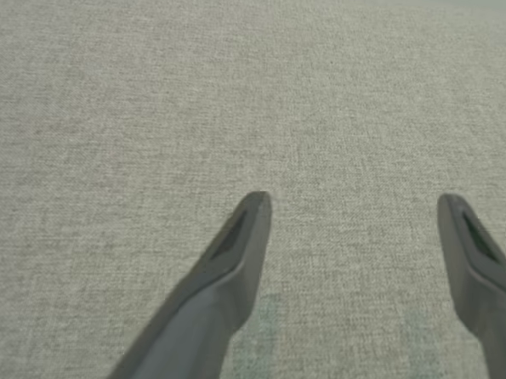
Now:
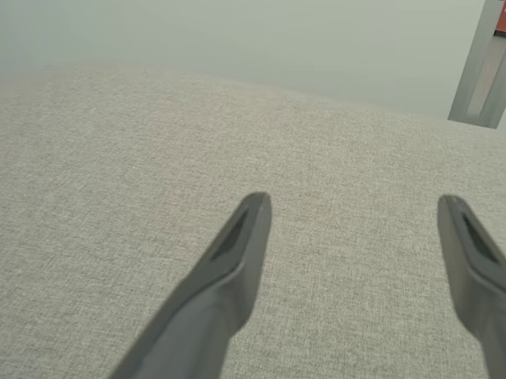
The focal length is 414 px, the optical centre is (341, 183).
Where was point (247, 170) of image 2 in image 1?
out of view
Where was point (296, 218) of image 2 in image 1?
[29, 180]
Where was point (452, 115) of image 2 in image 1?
out of view
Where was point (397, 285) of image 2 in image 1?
hidden
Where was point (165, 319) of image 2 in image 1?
on the gripper
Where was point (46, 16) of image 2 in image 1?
out of view
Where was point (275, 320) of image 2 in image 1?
out of view
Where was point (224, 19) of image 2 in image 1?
out of view
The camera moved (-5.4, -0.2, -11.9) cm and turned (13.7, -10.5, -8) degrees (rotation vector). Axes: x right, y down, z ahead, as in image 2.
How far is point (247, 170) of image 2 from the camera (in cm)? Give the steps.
Same point in image 1: out of view, so can't triangulate
Depth by eye ≈ 31.4 cm
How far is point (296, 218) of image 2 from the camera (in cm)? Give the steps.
Same point in image 1: (29, 180)
Lens distortion: too large to triangulate
Depth by eye ≈ 27.9 cm
